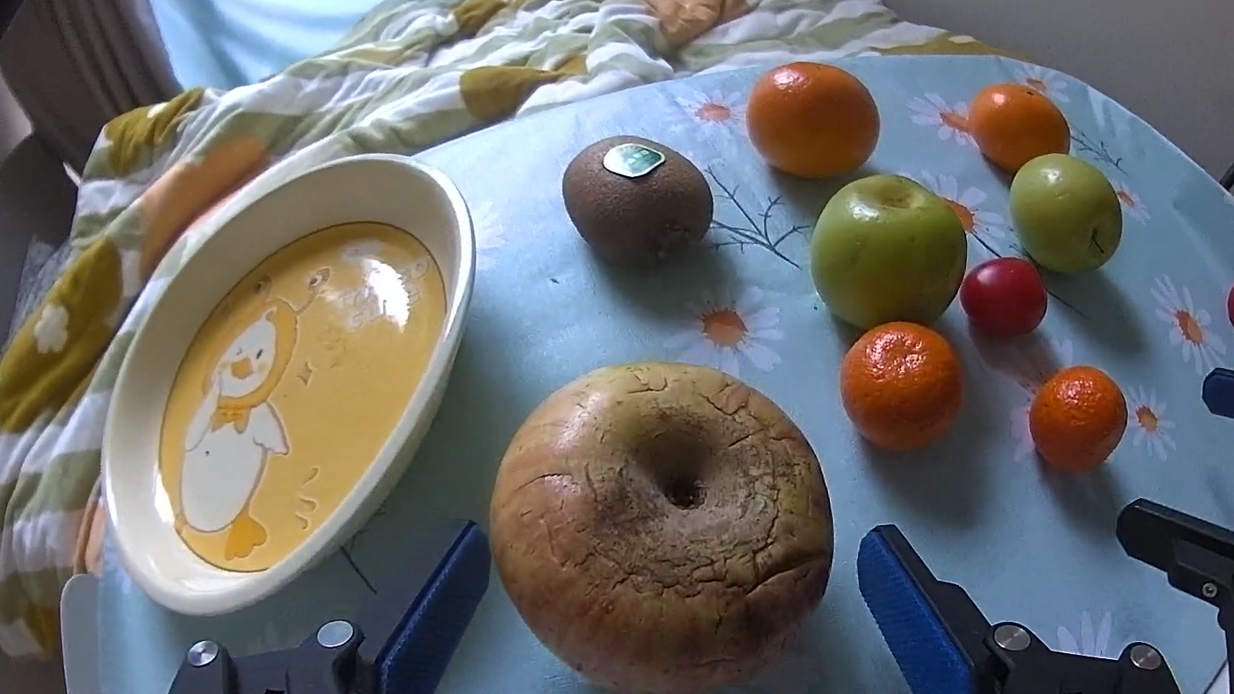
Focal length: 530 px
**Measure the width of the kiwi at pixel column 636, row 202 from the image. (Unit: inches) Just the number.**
1.9

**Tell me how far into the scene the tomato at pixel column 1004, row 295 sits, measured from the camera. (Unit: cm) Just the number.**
15.7

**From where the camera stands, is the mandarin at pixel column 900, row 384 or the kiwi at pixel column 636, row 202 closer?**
mandarin

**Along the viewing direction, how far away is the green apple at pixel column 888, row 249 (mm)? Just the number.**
140

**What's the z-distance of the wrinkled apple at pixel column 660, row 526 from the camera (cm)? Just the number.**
8.7

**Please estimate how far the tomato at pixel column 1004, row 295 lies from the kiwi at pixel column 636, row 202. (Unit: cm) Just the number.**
13.3

